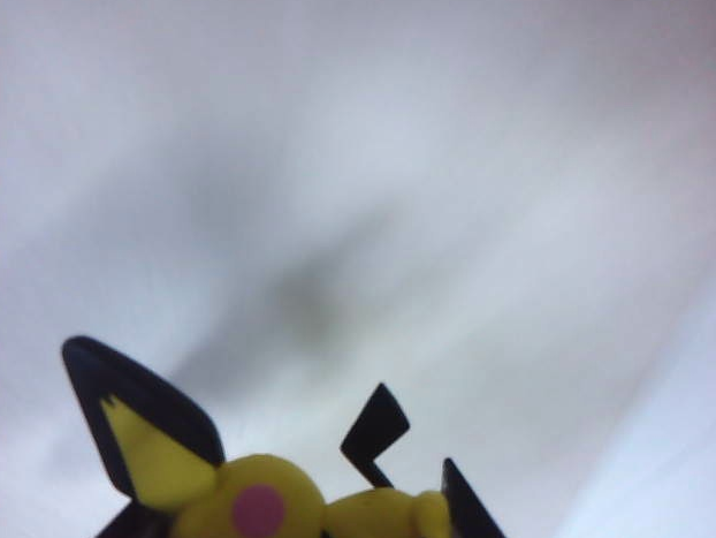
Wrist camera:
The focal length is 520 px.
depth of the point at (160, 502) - 83 mm.
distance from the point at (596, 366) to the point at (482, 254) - 49 mm.
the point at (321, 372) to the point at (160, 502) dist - 55 mm.
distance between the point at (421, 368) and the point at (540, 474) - 55 mm.
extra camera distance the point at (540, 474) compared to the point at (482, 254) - 33 mm.
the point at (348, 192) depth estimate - 112 mm.
